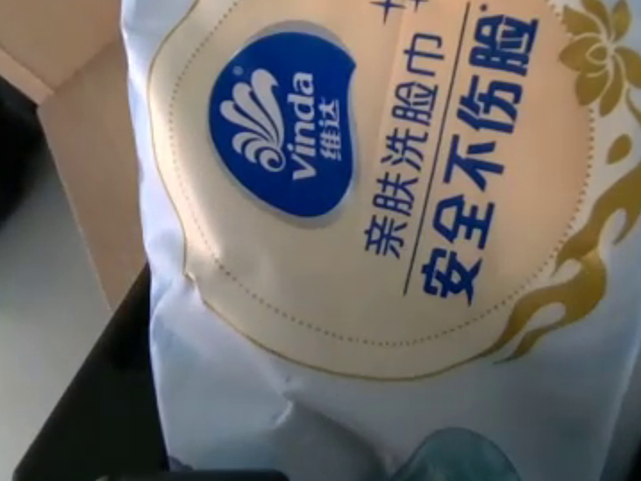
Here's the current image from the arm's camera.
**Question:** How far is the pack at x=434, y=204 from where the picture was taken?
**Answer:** The depth is 2.7 inches.

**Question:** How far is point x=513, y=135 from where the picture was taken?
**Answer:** The depth is 2.6 inches.

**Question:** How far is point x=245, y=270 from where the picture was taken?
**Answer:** The depth is 2.8 inches.

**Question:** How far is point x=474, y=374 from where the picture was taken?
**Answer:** The depth is 2.8 inches.

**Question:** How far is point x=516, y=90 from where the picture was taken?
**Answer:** The depth is 2.5 inches.

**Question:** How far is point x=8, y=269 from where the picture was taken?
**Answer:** The depth is 56.7 inches.

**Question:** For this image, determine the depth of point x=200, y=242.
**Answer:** Somewhere near 2.8 inches.

